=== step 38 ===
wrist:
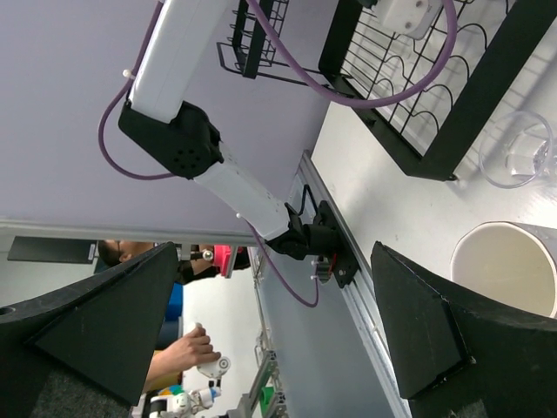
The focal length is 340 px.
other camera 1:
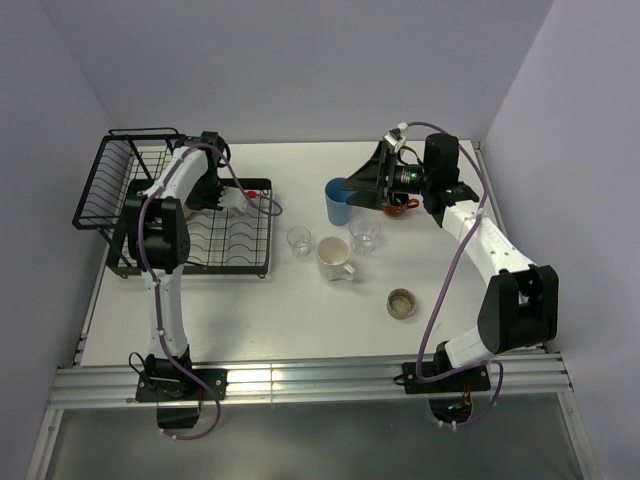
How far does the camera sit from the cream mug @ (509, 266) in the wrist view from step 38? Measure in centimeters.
~27.0 cm.

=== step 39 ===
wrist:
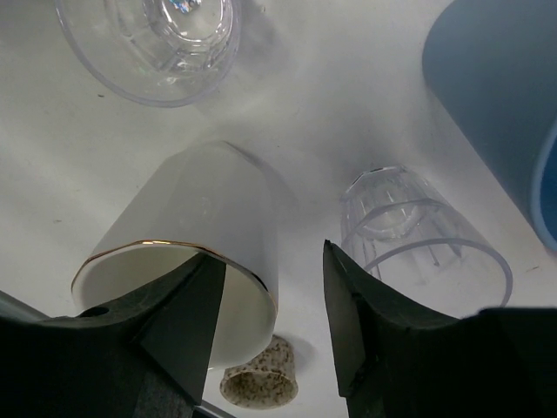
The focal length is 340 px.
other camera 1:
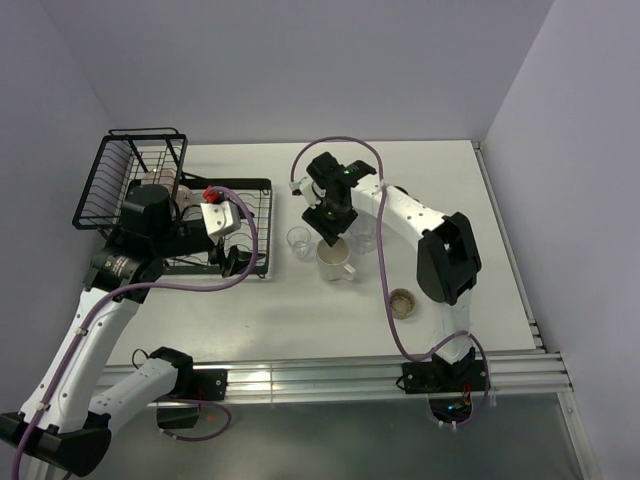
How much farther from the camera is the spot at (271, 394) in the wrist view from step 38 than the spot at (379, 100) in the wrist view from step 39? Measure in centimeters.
79.9 cm.

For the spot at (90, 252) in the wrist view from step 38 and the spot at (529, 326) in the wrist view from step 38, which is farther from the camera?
The spot at (90, 252) in the wrist view from step 38.

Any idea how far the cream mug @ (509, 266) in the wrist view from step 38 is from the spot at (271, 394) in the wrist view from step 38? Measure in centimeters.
~91.8 cm.

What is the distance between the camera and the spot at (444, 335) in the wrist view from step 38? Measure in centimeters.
~8.1 cm.

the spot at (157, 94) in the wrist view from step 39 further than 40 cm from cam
No.

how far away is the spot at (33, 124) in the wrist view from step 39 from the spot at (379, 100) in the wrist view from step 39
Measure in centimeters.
~21.6 cm.

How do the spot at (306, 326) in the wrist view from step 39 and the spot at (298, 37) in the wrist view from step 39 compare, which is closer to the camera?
The spot at (298, 37) in the wrist view from step 39.

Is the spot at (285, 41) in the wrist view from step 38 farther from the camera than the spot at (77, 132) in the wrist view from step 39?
Yes.

